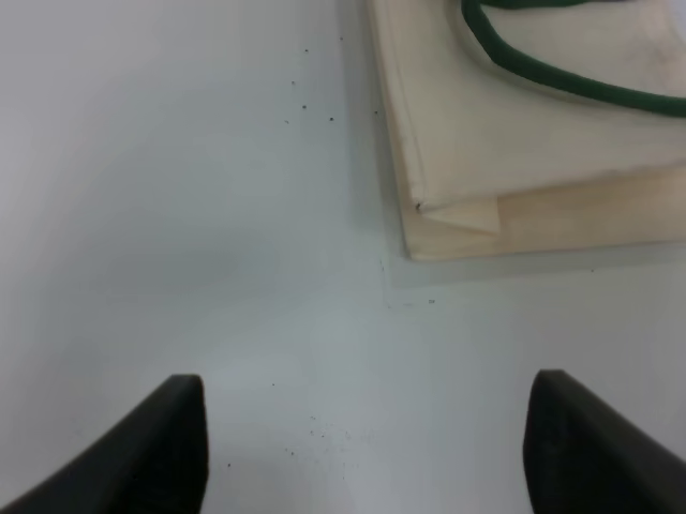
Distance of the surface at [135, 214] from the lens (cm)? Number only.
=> 42.2
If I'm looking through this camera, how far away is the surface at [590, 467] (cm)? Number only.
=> 9.9
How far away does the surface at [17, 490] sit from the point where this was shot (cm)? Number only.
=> 33.2
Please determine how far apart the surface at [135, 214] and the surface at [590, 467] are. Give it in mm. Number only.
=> 372
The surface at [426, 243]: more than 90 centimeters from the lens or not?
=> No
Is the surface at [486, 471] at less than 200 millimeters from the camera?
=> No
